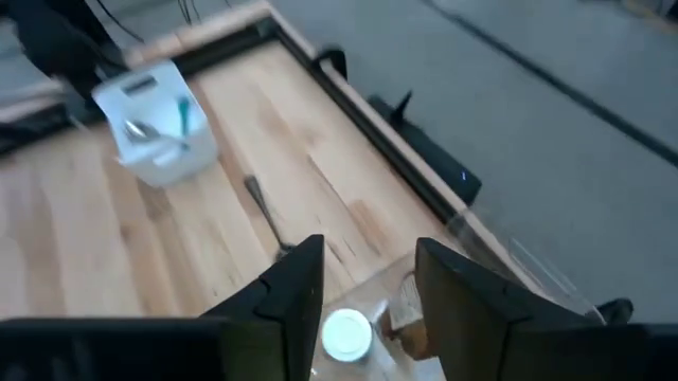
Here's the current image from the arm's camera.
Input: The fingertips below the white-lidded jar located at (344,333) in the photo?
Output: No.
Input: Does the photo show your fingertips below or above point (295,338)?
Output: Above.
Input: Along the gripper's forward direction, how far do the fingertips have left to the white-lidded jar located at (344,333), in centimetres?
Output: Approx. 14.8 centimetres.
